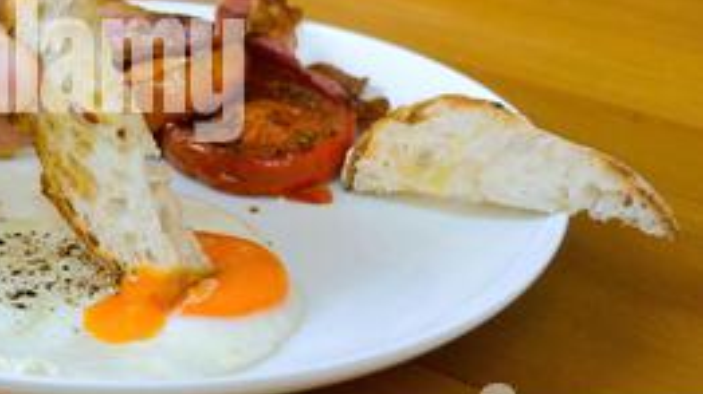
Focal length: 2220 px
### What is the distance between the camera and the white plate near (326,253)?
Options: 16.1 in | 26.3 in
26.3 in

### How far from the camera would you say the crusty bread slice near (95,135) is?
Options: 24.8 in | 40.8 in
24.8 in

### How far is the white plate near (326,253) to the fried egg near (20,285)?
Options: 8.1 in | 1.8 in | 3.8 in
3.8 in

### Check the length of the egg yolk near (186,296).
Options: 4.4 in | 2.3 in
2.3 in

### Work out how far the fried egg is from the camera's viewpoint.
Options: 11.7 in | 25.1 in | 5.4 in | 53.9 in
25.1 in

